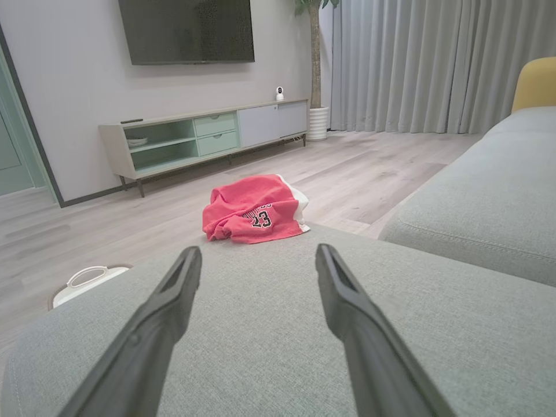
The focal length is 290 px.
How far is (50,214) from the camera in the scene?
6.065 ft

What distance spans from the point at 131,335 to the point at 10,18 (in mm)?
2468

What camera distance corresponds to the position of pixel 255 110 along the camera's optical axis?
2669 mm

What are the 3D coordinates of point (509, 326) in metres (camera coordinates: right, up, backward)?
(0.212, -0.108, -0.263)

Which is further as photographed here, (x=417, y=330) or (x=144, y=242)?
(x=144, y=242)

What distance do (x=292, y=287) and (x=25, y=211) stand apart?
247.7cm

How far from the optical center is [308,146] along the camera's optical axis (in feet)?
10.964

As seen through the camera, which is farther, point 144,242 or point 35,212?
point 35,212

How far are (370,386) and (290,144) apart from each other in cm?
363.1

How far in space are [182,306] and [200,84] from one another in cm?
282.6

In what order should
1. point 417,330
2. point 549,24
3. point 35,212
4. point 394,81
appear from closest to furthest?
1. point 417,330
2. point 35,212
3. point 549,24
4. point 394,81

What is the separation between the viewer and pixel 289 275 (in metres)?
0.368

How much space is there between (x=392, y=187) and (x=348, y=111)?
2.552 metres

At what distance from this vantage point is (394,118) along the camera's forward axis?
371.8cm

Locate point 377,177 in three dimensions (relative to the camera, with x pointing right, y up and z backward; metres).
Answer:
(0.673, 0.206, -2.016)

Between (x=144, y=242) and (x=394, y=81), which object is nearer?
(x=144, y=242)

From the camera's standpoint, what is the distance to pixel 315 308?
0.302m

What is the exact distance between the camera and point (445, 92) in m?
3.309

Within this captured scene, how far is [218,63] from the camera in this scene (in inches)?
105.65

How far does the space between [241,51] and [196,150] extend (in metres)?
1.114

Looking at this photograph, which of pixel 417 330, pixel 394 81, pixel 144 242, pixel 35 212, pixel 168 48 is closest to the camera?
pixel 417 330

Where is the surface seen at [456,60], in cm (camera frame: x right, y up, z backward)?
(183.6, 152.7, -316.1)

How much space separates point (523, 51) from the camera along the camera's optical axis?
2.829 meters
